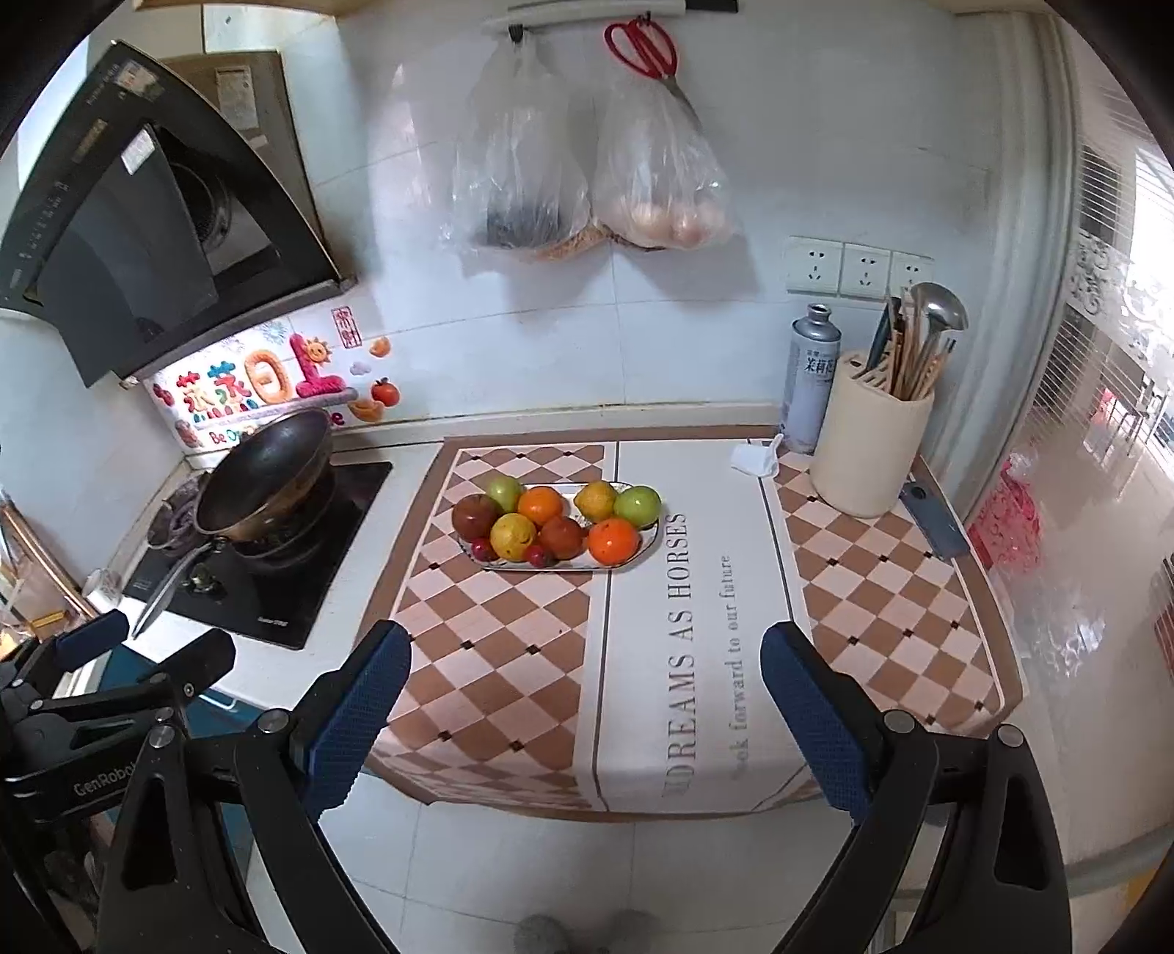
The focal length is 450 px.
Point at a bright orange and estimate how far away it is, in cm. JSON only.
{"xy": [613, 541], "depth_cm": 54.4}
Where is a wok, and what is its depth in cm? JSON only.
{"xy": [266, 475], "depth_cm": 71.0}
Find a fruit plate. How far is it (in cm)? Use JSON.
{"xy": [585, 564], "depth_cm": 57.8}
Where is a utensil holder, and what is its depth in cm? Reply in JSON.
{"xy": [870, 439], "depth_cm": 49.8}
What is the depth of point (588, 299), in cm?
64.0
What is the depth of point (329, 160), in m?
0.460
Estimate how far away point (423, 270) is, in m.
0.613
